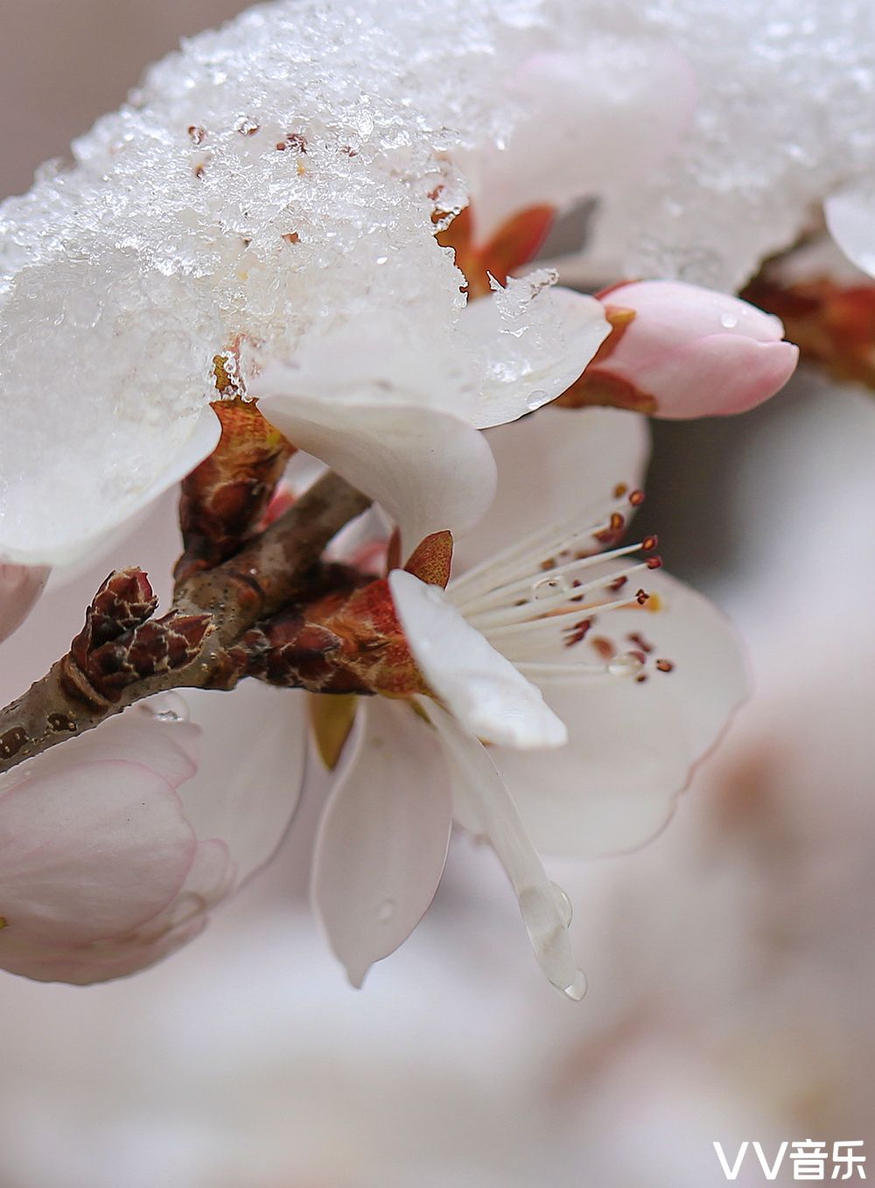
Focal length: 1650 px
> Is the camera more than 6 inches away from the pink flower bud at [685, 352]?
No.
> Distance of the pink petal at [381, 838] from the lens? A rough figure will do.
About 3 inches.
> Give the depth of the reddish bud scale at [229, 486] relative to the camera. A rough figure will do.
The reddish bud scale at [229, 486] sits about 3 inches away.
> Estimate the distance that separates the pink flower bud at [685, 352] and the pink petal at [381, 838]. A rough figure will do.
roughly 1 inch
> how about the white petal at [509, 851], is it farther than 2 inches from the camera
Yes.
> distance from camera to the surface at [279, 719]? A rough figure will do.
Estimated at 3 inches.
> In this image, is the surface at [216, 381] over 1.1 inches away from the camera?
Yes.
